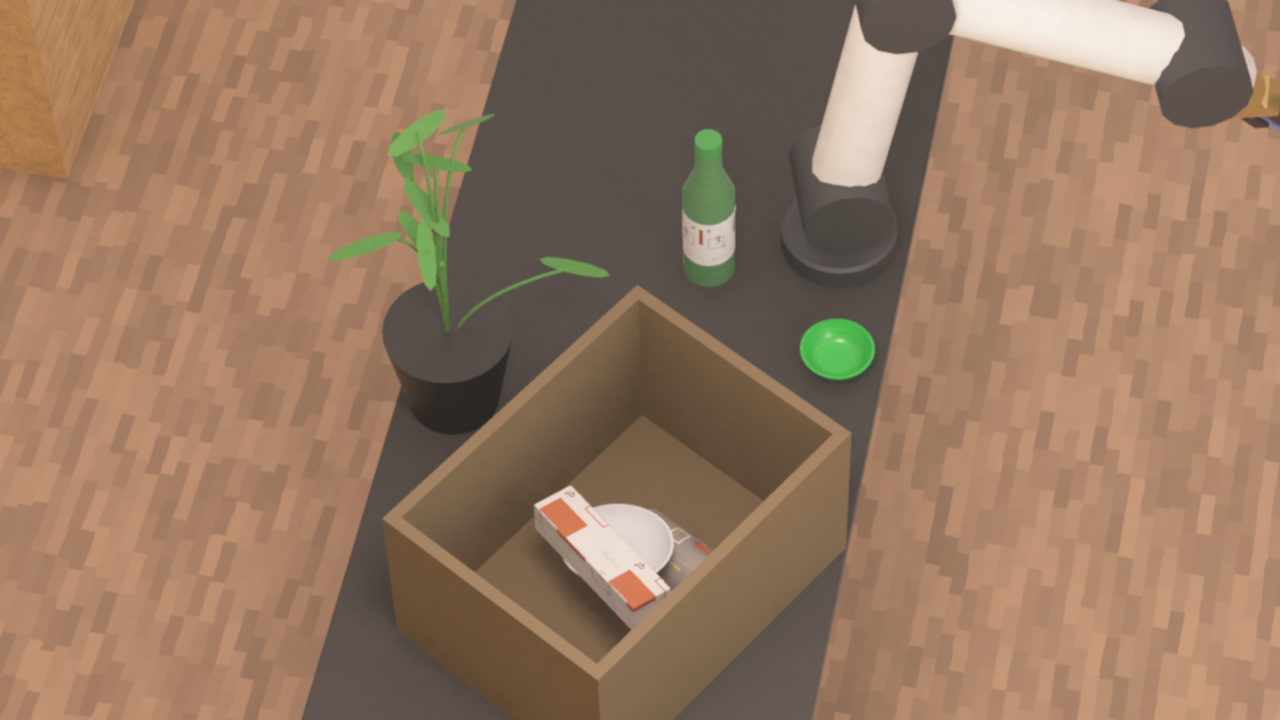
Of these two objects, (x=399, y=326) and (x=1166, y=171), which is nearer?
(x=399, y=326)

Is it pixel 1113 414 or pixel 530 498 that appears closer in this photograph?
pixel 530 498

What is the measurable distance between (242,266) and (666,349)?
1.28 meters

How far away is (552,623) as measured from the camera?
13.524 feet

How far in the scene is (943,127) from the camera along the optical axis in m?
5.39

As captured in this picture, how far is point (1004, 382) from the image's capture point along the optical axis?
16.827ft

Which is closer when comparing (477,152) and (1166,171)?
(477,152)

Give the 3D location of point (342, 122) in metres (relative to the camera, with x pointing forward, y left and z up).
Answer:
(5.417, 0.424, 0.338)

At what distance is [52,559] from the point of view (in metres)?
4.99

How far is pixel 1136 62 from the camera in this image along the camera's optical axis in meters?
4.10

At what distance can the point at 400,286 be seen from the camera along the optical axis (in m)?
5.24

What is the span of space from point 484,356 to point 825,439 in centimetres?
40.9

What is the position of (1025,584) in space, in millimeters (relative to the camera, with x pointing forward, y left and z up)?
(4939, -501, -292)

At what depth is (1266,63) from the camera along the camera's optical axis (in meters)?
5.45

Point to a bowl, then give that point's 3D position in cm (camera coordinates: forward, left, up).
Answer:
[837,349], at (433.0, -22.5, 1.2)

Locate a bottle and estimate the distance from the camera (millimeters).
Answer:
(708, 215), 4283 millimeters

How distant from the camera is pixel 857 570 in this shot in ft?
16.26

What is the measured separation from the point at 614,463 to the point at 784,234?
35.7 centimetres

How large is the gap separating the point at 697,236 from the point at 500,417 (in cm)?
41.9
